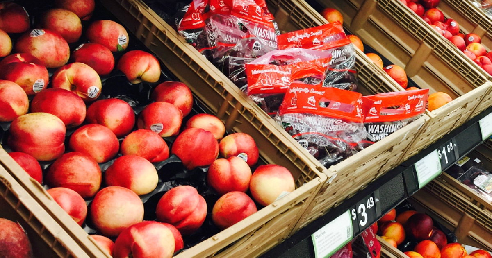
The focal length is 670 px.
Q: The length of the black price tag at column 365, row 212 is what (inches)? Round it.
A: 4
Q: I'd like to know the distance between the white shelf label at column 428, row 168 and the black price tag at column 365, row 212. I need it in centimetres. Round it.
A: 26
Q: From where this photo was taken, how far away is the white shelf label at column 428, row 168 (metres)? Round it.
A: 1.45
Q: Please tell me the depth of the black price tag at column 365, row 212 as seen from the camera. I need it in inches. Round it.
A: 50
